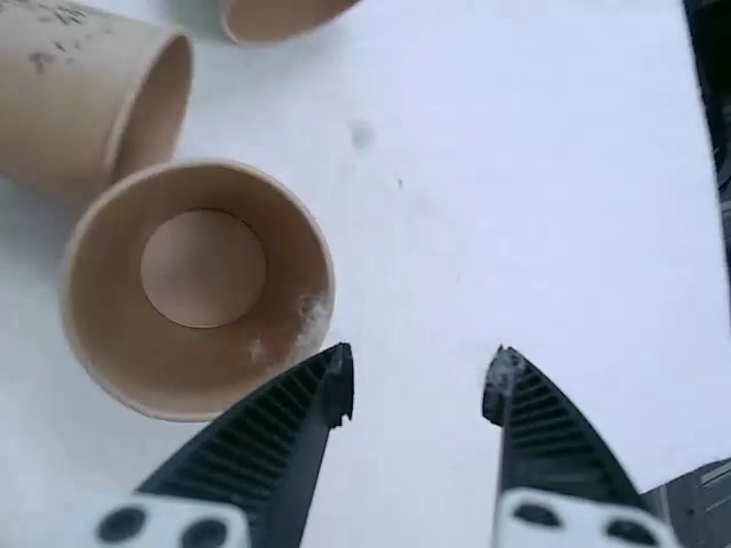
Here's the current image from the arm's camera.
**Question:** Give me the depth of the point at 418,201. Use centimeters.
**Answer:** 26.2 cm

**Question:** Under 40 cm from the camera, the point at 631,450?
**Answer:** Yes

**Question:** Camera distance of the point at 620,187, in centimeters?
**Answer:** 30.5 cm

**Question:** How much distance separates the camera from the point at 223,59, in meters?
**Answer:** 0.225 m

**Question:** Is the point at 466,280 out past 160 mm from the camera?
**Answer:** Yes

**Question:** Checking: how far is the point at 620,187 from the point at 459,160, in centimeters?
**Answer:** 10.8 cm

